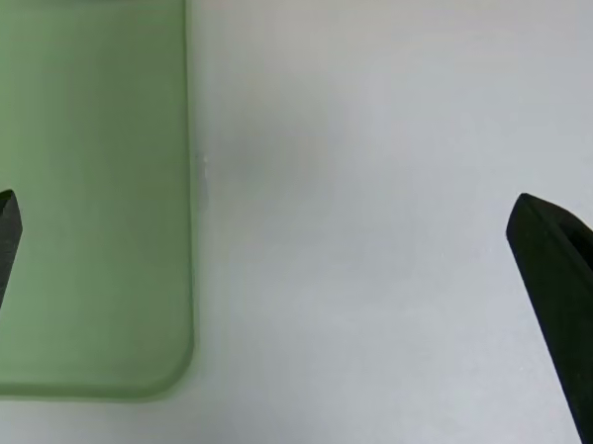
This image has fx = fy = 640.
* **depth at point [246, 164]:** 35.1 centimetres
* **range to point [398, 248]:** 34.4 centimetres
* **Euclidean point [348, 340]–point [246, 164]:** 10.9 centimetres
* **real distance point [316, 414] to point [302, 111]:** 16.2 centimetres
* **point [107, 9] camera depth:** 35.9 centimetres
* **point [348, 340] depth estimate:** 34.2 centimetres
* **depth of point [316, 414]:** 34.1 centimetres
